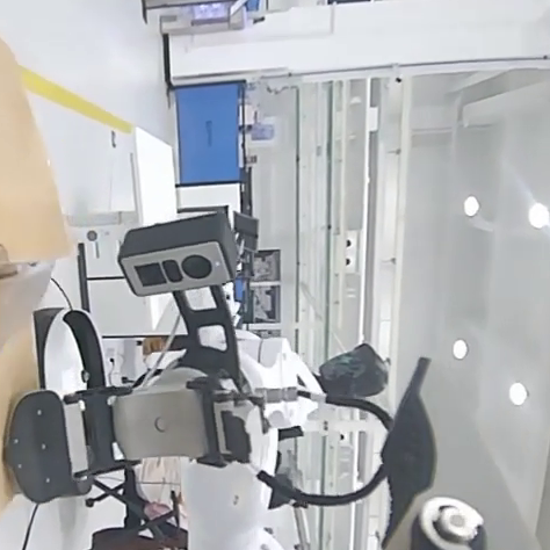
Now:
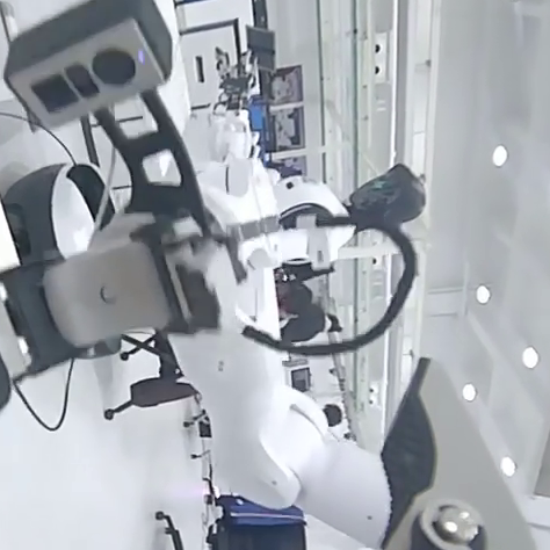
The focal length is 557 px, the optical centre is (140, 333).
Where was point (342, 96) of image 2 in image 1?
[316, 281]
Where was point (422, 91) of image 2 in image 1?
[388, 284]
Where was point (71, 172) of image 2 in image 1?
[67, 316]
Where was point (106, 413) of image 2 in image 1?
out of view
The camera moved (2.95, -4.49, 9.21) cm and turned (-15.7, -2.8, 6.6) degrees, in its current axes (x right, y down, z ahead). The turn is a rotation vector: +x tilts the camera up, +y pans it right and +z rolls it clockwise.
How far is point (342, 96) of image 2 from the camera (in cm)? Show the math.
Match in image 1: (316, 281)
Lens distortion: small
With the camera's turn undone = (316, 281) rotated by (15.7, 2.8, -6.6) degrees = (343, 93)
Shift in y = 93 - 96 = -3 px, too small to triangulate
Depth ≈ 631.1 cm
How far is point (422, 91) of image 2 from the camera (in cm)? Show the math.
Match in image 1: (388, 284)
Lens distortion: small
With the camera's turn undone = (388, 284) rotated by (15.7, 2.8, -6.6) degrees = (424, 85)
Shift in y = 85 - 91 = -6 px, too small to triangulate
Depth ≈ 588.5 cm
